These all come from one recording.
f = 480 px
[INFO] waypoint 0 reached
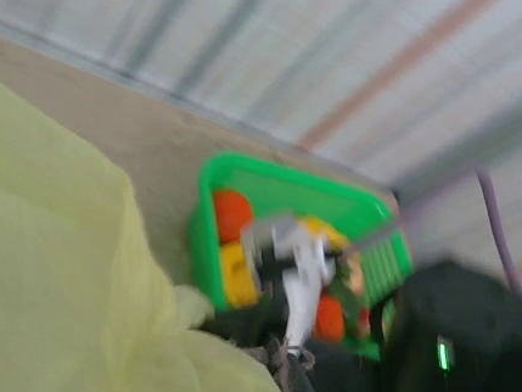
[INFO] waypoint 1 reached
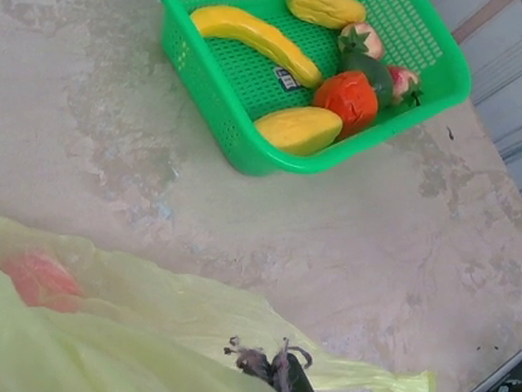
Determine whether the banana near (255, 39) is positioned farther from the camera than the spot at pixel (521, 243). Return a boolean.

false

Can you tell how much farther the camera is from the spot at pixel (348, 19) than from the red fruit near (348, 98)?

about 4.0 inches

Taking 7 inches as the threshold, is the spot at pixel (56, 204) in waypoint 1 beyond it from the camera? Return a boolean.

true

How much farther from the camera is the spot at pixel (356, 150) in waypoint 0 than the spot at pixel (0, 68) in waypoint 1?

20.4 inches

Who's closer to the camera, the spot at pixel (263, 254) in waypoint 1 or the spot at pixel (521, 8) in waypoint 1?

the spot at pixel (263, 254) in waypoint 1

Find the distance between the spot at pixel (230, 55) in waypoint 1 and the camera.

about 21.8 inches

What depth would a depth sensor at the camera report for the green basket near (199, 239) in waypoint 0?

about 22.4 inches

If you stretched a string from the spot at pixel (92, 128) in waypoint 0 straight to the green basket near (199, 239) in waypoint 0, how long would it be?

about 8.1 inches

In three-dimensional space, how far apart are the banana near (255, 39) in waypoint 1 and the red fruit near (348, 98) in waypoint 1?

about 5.0 inches

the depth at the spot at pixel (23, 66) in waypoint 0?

about 23.6 inches

